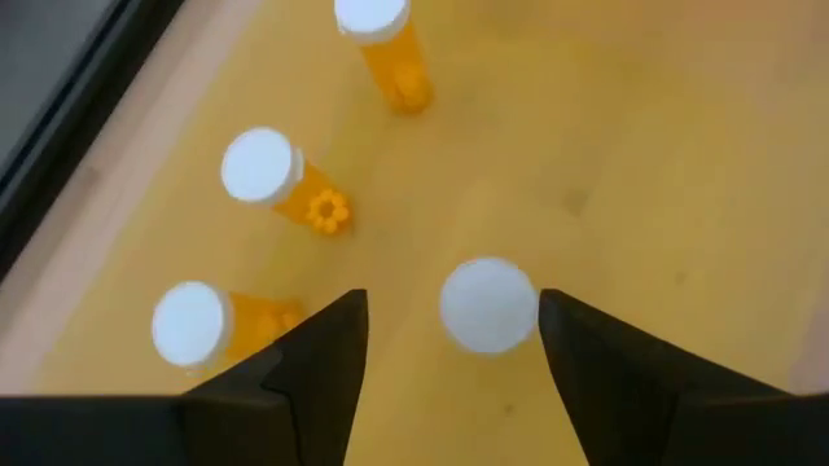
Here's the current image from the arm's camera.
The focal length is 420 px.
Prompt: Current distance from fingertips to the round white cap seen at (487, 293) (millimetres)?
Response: 10 mm.

